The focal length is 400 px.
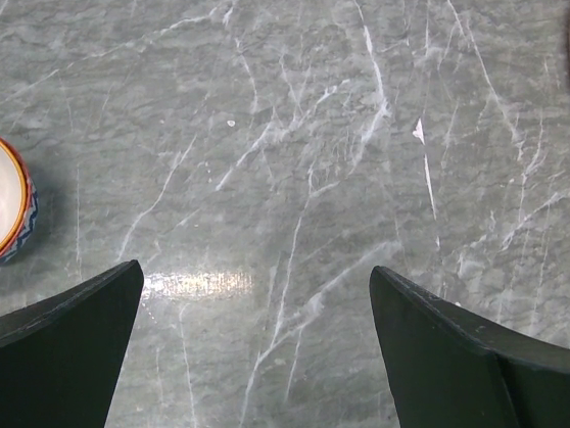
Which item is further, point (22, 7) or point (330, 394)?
point (22, 7)

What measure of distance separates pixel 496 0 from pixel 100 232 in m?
0.461

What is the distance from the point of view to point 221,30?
401 mm

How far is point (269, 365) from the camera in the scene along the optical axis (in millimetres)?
318

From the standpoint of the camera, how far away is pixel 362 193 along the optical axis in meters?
0.363

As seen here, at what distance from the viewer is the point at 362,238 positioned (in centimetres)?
35.2

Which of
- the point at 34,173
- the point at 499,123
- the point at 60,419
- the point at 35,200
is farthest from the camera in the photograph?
the point at 499,123

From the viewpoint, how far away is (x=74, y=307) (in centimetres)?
9.8

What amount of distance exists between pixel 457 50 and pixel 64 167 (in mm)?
396

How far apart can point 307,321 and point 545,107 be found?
1.028ft

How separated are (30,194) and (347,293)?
0.259 metres

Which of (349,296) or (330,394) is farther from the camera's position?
(349,296)

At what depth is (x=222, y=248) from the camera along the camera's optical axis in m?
0.341

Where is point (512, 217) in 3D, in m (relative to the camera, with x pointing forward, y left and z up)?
(0.367, -0.205, -0.003)

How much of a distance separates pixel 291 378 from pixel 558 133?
13.43 inches

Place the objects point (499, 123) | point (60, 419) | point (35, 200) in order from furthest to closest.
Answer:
1. point (499, 123)
2. point (35, 200)
3. point (60, 419)

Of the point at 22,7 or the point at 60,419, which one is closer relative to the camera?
the point at 60,419

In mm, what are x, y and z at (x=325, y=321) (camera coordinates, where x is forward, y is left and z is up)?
(330, -33, -89)

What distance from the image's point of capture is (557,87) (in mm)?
408

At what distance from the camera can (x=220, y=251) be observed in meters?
0.340

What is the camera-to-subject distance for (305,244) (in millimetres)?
347

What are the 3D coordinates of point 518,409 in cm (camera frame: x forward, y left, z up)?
(6.1, -3.5, -3.0)

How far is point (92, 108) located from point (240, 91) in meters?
0.140
